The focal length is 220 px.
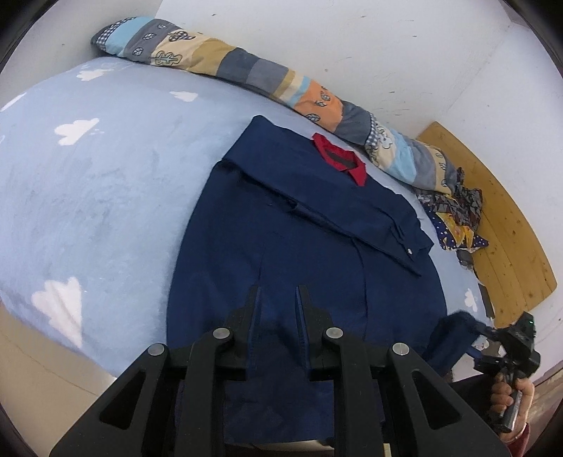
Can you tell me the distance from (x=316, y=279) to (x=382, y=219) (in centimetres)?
25.3

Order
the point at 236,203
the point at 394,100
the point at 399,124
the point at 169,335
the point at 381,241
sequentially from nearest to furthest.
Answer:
the point at 169,335 < the point at 236,203 < the point at 381,241 < the point at 394,100 < the point at 399,124

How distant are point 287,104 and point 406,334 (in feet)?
2.542

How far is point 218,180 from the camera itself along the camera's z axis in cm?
28.6

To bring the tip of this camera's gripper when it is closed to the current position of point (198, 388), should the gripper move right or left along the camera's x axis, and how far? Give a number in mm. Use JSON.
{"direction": "left", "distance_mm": 24}

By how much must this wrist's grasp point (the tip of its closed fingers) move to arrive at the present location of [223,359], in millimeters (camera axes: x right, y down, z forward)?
(-20, 11, -63)

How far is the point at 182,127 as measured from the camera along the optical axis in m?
0.350

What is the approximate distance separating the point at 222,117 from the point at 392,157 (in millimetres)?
681

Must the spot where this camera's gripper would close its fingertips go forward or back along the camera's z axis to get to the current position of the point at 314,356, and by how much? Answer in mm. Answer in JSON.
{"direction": "back", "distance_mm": 61}

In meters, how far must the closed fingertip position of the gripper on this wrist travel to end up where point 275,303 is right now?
0.099

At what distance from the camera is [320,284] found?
0.876ft

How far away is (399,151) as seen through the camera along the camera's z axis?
78.6cm

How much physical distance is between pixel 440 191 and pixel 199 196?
3.231 ft

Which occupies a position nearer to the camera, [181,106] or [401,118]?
[181,106]

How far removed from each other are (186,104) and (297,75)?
47.6 centimetres

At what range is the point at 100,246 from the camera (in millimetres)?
167

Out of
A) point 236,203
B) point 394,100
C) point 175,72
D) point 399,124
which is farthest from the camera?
point 399,124

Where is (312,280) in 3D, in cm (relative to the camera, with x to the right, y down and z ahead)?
(4.1, 5.7, 26.6)

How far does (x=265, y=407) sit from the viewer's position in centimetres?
15.4

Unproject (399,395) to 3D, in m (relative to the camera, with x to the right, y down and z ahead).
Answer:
(0.038, 0.051, 0.047)

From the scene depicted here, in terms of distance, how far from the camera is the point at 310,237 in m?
0.313

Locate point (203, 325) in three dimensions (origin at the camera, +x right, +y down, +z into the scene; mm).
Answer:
(-66, 79, 169)

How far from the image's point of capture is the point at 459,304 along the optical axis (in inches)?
18.93

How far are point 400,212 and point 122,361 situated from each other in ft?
2.104

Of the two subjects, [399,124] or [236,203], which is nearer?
[236,203]

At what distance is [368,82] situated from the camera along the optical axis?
100.4cm
